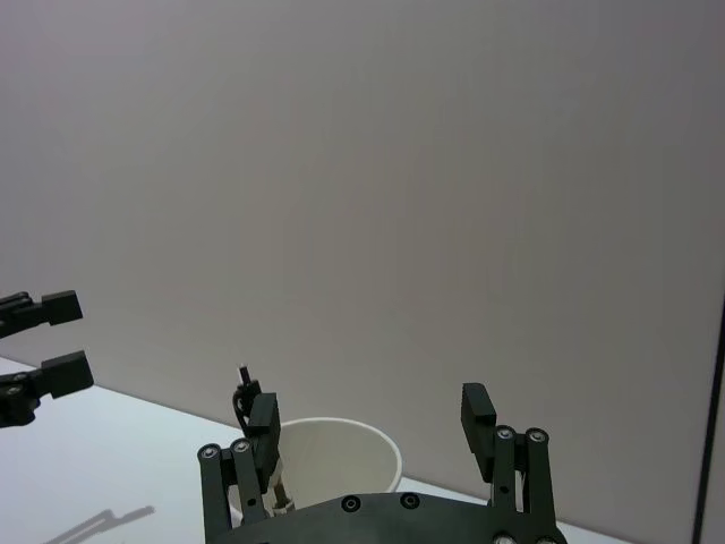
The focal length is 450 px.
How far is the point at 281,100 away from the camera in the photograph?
1.194 ft

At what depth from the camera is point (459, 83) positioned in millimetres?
297

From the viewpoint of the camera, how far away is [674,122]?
0.810 ft

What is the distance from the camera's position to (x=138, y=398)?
54.3 cm

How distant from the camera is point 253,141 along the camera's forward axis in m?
0.39

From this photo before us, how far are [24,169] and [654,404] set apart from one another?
69.5cm

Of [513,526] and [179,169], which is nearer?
[513,526]

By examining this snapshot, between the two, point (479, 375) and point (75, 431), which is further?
point (75, 431)

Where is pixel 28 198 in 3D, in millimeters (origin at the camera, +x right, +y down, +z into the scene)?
(-419, -93, 559)

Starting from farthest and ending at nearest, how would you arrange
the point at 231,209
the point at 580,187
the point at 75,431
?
1. the point at 75,431
2. the point at 231,209
3. the point at 580,187

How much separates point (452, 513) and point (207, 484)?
7.4 centimetres

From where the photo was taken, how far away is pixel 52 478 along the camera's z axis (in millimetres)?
399

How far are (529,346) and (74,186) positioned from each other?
0.51 meters

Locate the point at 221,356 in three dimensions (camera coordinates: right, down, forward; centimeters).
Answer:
(-14.4, 8.7, 46.4)

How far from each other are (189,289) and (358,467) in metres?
0.29

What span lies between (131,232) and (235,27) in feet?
0.81

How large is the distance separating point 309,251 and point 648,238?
0.25m

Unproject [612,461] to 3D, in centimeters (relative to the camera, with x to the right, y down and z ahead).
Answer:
(17.3, 13.0, 30.4)

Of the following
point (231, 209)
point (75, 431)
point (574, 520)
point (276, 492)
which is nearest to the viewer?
point (276, 492)

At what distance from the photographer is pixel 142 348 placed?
0.52m

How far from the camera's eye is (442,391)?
13.94 inches

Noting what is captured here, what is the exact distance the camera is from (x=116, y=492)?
37.8 centimetres

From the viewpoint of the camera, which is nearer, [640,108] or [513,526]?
[513,526]
